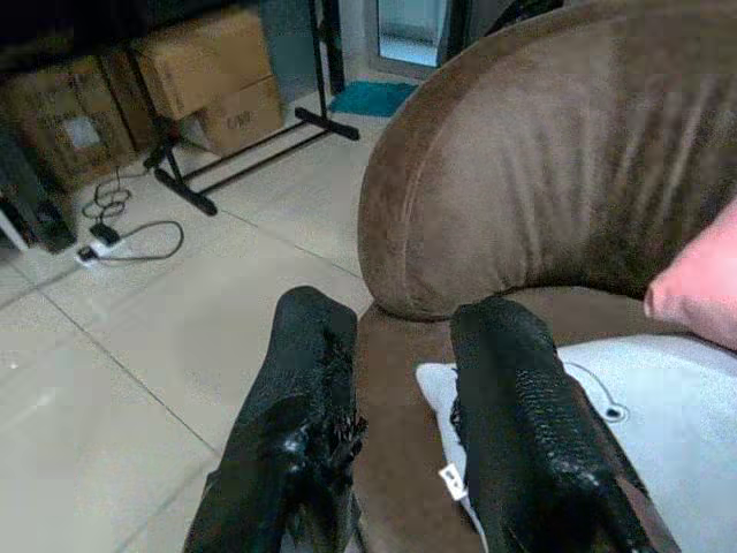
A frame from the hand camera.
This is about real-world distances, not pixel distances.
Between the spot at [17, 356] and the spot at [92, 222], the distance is fifty-one centimetres.
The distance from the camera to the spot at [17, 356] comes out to one hundred eleven centimetres.
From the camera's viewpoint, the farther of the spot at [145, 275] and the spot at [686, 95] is the spot at [145, 275].
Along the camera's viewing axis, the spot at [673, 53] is fifty-three centimetres out.
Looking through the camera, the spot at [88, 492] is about eighty-seven centimetres away.
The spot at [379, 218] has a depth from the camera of fifty-five centimetres.
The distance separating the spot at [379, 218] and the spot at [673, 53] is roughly thirty-eight centimetres.
